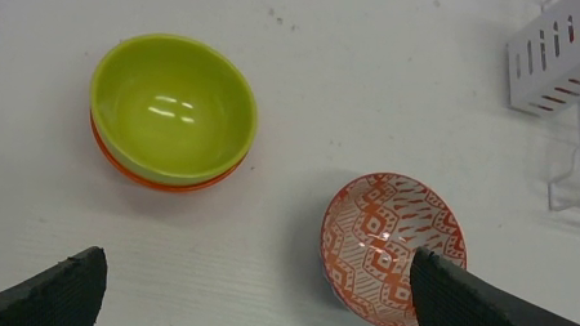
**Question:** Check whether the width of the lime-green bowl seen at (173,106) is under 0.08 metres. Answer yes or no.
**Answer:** No

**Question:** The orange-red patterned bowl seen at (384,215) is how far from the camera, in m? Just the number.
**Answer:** 0.409

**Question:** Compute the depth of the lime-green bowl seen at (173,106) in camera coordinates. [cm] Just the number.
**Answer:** 37.3

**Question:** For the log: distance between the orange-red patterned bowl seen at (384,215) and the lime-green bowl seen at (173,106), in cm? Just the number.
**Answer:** 18.7

